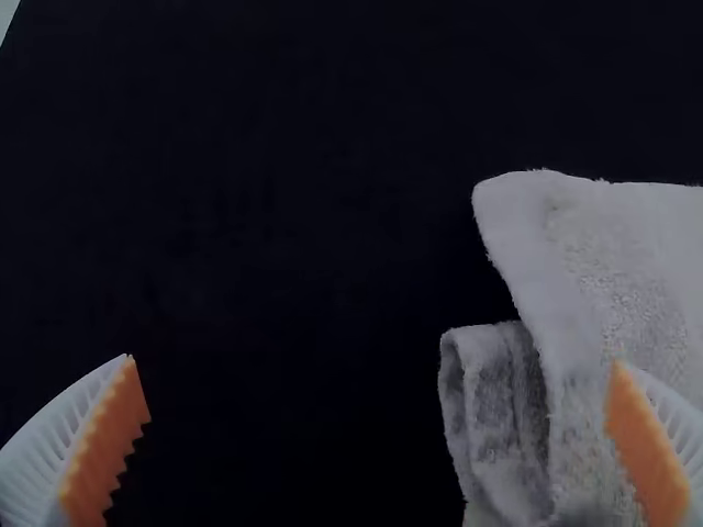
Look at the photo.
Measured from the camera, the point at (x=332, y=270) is 19 cm away.
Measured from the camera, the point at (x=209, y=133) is 21 cm away.
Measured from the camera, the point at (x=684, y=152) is 21 cm away.
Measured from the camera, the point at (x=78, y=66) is 23 cm away.
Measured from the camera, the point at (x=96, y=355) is 18 cm away.
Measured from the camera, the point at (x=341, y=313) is 18 cm away.
